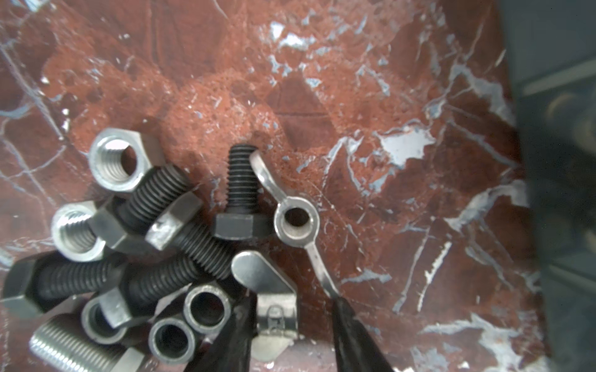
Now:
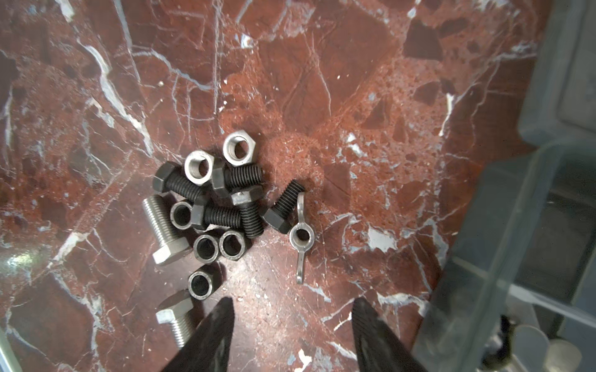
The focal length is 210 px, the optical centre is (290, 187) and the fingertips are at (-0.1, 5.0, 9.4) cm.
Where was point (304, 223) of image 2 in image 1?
[288, 198]
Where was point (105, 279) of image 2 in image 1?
out of view
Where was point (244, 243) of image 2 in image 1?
[224, 295]
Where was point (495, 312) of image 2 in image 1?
out of view
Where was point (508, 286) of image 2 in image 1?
out of view
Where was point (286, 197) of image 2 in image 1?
[237, 178]
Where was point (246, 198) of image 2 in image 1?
[171, 226]
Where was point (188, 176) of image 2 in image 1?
[74, 256]
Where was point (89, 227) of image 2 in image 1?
out of view
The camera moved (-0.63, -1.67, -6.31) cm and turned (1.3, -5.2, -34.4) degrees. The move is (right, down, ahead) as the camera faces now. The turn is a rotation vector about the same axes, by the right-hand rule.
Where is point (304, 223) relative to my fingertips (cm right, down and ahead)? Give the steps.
Same point in image 1: (288, 198)
Lens distortion: small, but non-square pixels can throw off triangulation
Depth by eye ≈ 14.1 cm
Right of the camera = (x - centre x) × depth / focal length = (304 - 290) × 14.1 / 210 = 0.9 cm
Down from the camera = (y - centre y) × depth / focal length = (223 - 187) × 14.1 / 210 = 2.4 cm
From the fingertips = (right, down, depth) - fingertips = (0.9, 2.4, 14.1) - (-0.1, 5.0, 9.4) = (1.0, -2.6, 4.7) cm
Would closing now pinch that exact spot? no
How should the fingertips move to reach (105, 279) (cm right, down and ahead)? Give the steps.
Same point in image 1: out of view, so can't triangulate
Depth by eye ≈ 18.6 cm
Right of the camera ≈ -16.5 cm
Down from the camera ≈ 7.6 cm
From the fingertips = (right, down, depth) - fingertips = (-16.5, 7.6, 18.6) - (-0.1, 5.0, 9.4) = (-16.4, 2.6, 9.2) cm
Would closing now pinch that exact spot? no
